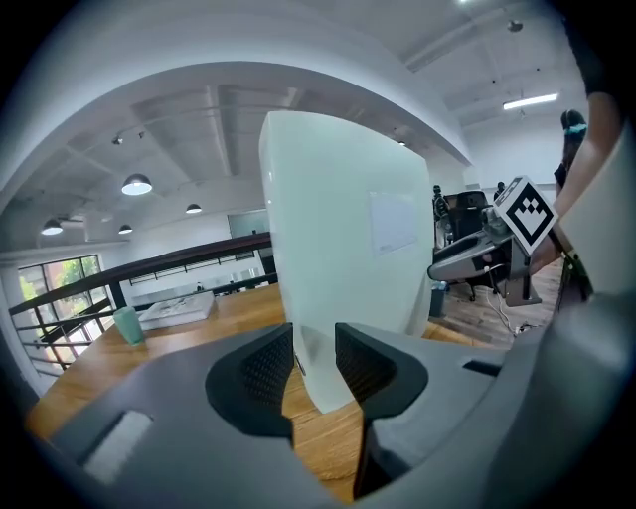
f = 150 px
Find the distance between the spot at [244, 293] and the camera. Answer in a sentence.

The range from the camera to the spot at [244, 293] is 0.59 meters.

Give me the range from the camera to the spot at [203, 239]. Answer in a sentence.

The camera is separated from the spot at [203, 239] by 5.74 meters.

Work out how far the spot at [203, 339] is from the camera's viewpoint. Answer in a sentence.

Along the camera's viewing axis, the spot at [203, 339] is 0.30 meters out.

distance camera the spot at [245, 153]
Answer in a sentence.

The spot at [245, 153] is at a depth of 4.18 meters.

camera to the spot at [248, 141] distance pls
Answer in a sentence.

The spot at [248, 141] sits 3.61 meters from the camera.

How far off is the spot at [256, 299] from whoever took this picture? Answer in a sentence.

Judging by eye, the spot at [256, 299] is 0.52 meters from the camera.

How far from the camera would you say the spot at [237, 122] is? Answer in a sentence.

From the viewpoint of this photo, the spot at [237, 122] is 2.68 meters away.

